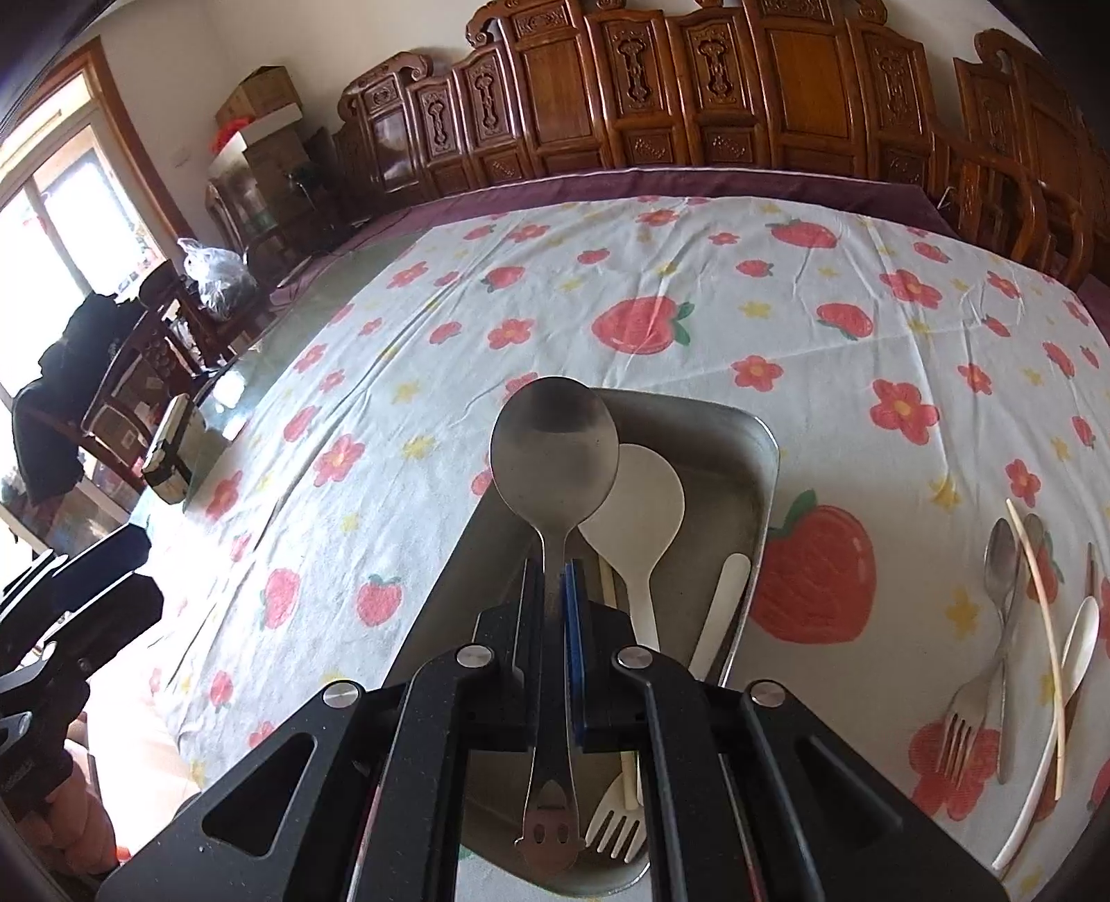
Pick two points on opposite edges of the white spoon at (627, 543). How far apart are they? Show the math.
Physical size ≈ 4.0 cm
Edge pixels: (582, 535), (664, 551)
Size in the image = √((664 − 582)² + (551 − 535)²) = 84 px
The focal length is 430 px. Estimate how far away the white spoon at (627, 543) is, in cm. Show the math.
Depth = focal length × physical size ÷ size in the image = 430 × 4.0 ÷ 84 = 20.5 cm
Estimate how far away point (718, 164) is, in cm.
85.2
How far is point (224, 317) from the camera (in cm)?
124.9
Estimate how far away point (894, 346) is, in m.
0.24
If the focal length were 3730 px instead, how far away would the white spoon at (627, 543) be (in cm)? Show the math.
Depth = focal length × physical size ÷ size in the image = 3730 × 4.0 ÷ 84 = 177.6 cm
